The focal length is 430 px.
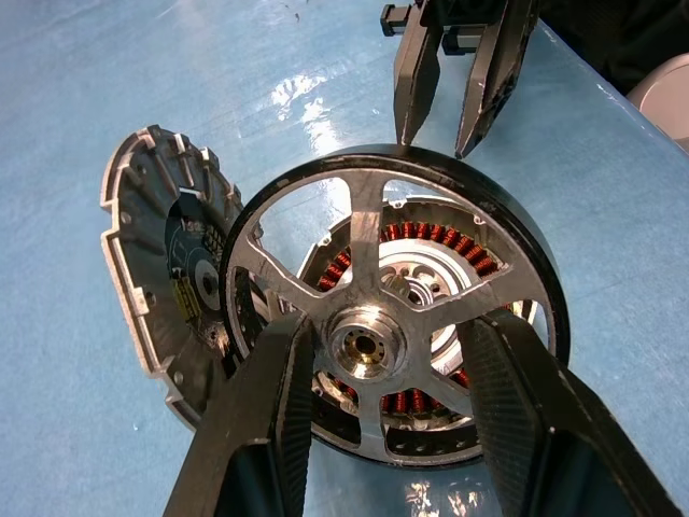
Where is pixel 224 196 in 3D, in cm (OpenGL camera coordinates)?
(-4.3, 2.4, -14.5)

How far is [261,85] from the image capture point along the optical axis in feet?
0.972

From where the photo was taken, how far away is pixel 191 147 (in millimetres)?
128

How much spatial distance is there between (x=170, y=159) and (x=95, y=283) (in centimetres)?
17.4

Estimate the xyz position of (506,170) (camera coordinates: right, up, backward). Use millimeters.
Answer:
(77, 48, -209)

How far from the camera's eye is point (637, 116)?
0.205 m

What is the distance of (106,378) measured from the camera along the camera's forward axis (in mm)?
220

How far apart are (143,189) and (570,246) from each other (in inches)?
6.64

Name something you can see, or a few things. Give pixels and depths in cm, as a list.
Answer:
- spoked rotor [370,284]: 9.7 cm

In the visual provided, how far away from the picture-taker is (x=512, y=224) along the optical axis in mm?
84

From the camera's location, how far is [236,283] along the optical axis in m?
0.120

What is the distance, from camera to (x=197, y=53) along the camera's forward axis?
0.340 m

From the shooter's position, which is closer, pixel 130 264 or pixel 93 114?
pixel 130 264

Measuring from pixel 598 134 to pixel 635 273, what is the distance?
0.246 feet

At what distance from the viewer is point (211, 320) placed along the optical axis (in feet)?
0.383

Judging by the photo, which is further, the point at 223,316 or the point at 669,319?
the point at 669,319

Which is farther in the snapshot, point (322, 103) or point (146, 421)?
point (322, 103)

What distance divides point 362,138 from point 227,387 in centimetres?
19.5
